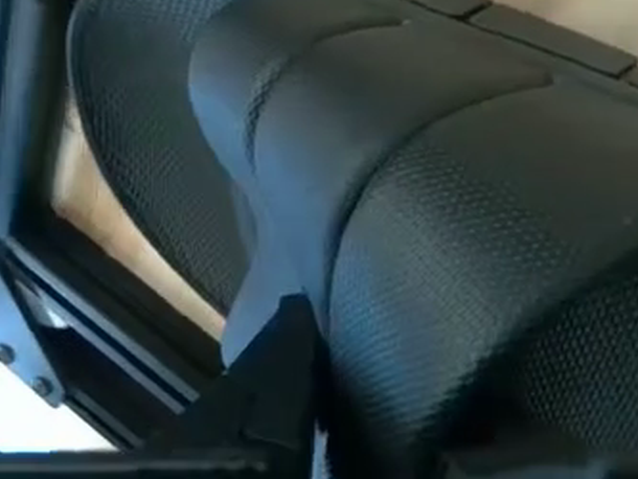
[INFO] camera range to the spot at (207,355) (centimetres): 21.1
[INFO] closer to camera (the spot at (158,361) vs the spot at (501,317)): spot at (501,317)
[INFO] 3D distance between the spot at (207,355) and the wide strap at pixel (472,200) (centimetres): 15.2
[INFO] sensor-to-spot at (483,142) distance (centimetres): 8.3
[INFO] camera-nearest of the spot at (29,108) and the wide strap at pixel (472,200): wide strap at pixel (472,200)
